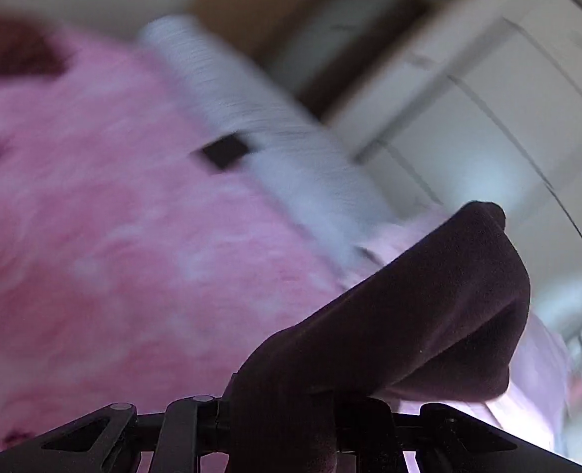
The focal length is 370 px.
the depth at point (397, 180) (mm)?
approximately 2221 millimetres
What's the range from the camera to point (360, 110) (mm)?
approximately 2257 millimetres
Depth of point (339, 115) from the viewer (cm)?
approximately 230.3 centimetres
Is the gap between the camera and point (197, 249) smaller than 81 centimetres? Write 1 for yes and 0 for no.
1
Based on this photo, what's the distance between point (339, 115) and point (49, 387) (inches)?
approximately 89.9 inches
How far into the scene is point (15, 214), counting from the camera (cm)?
approximately 36.7 centimetres
